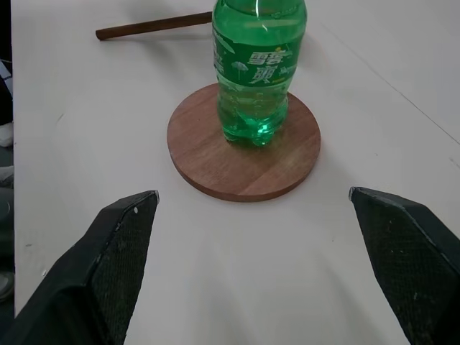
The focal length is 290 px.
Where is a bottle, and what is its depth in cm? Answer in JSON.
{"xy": [257, 34], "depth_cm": 16.6}
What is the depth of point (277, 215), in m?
0.229
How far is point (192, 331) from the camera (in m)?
0.182
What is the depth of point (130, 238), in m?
0.076
